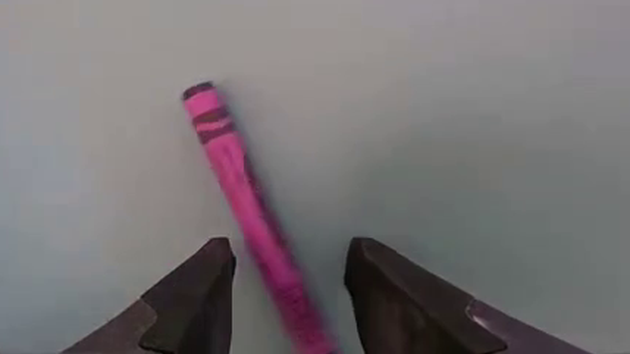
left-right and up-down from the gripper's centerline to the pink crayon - 8 mm to the left and 5 mm up
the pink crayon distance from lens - 105 mm
